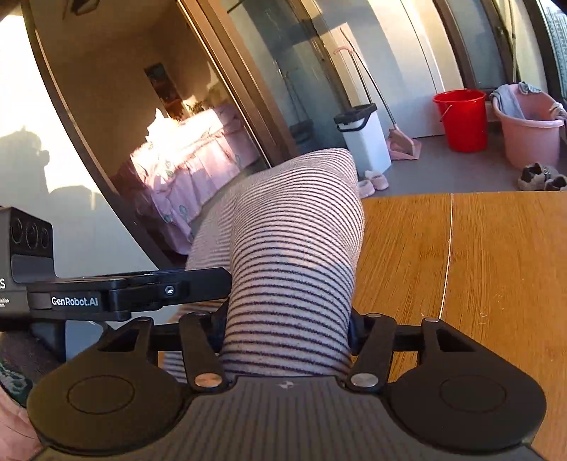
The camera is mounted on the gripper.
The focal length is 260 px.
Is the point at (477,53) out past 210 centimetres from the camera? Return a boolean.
false

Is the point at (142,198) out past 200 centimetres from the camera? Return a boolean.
false

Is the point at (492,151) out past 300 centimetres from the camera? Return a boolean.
false

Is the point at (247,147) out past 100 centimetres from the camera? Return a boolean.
true

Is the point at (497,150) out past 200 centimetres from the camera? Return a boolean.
false

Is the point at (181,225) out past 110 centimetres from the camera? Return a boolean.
true

